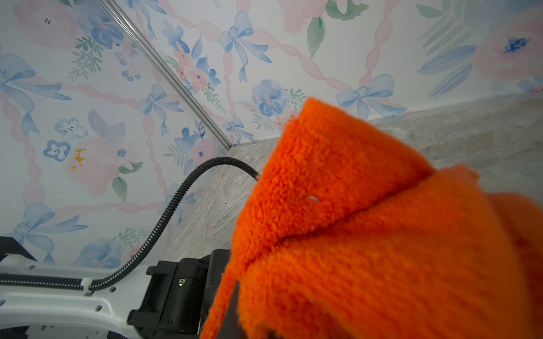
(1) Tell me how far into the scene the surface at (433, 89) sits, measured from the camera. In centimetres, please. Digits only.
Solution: 44.9
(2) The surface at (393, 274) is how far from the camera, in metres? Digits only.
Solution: 0.050
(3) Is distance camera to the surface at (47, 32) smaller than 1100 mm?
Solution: yes
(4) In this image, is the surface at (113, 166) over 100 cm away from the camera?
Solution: no
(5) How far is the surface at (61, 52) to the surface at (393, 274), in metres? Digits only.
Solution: 0.958
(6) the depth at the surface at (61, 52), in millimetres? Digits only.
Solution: 612
